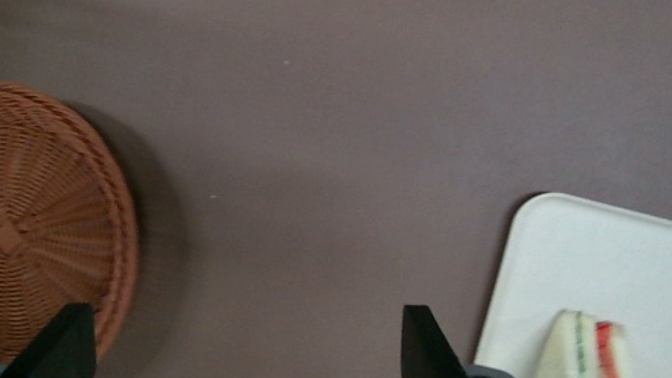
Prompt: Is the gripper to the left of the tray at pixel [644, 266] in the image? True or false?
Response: True.

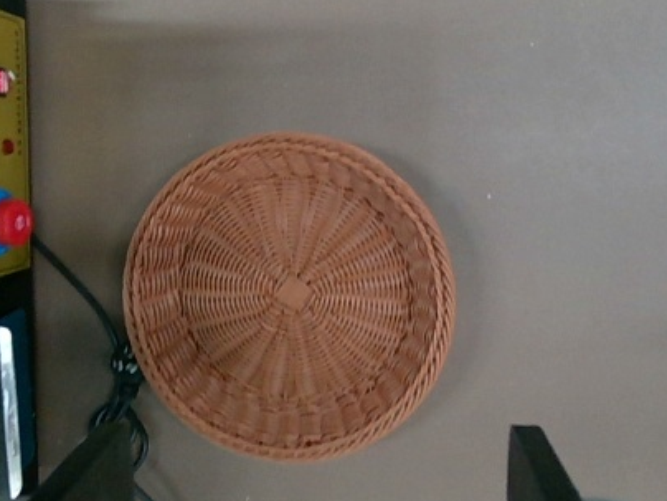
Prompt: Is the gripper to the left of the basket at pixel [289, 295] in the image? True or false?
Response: False.

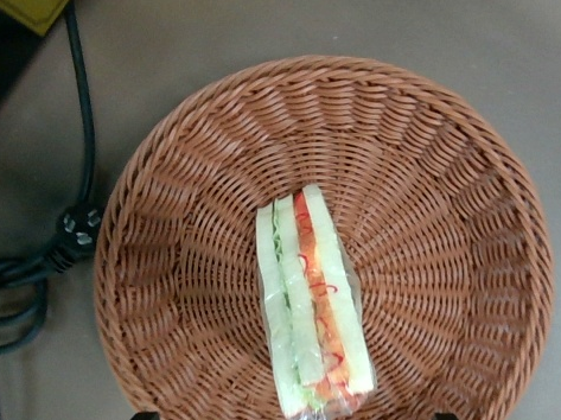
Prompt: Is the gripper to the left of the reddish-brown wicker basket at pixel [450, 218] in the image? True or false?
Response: True.

